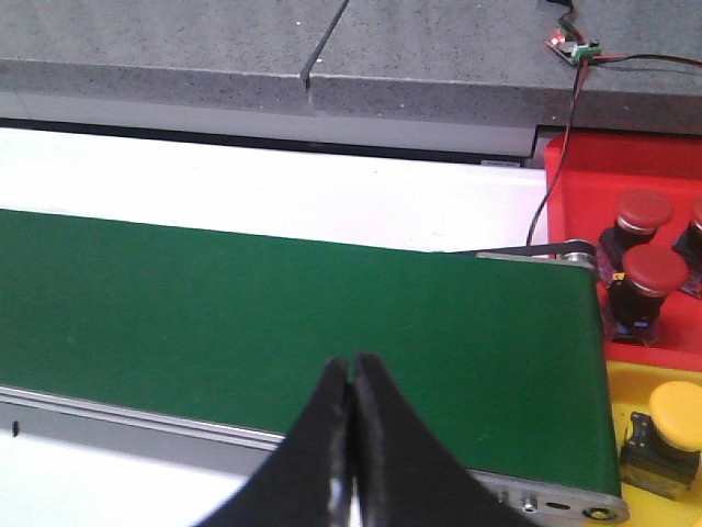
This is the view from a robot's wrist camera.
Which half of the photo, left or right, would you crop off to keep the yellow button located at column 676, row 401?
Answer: left
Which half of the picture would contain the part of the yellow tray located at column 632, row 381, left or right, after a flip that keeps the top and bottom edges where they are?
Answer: left
